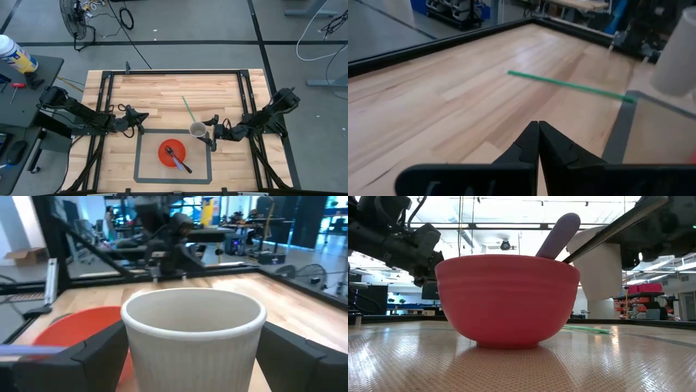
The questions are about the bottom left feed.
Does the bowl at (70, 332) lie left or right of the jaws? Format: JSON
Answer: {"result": "left"}
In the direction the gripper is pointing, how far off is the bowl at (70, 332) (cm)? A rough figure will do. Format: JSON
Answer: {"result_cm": 14}
